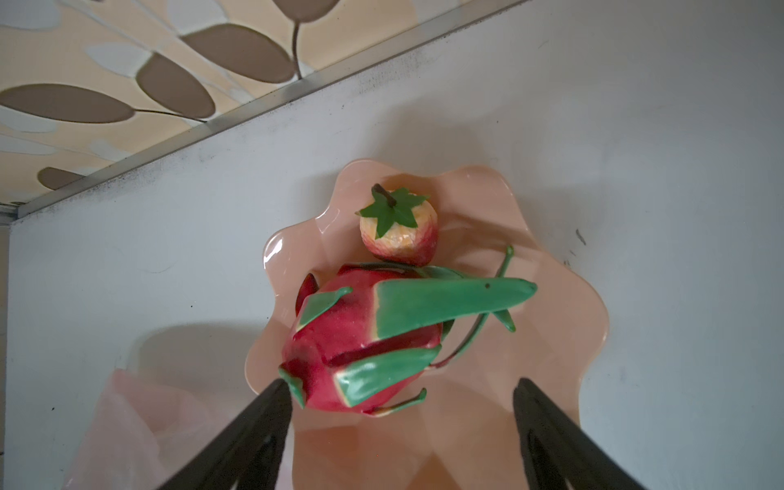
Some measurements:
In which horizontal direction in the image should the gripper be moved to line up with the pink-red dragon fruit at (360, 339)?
left

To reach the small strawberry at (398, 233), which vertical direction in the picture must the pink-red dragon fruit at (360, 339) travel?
up

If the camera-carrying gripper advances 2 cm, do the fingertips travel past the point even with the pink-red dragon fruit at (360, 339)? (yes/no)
no

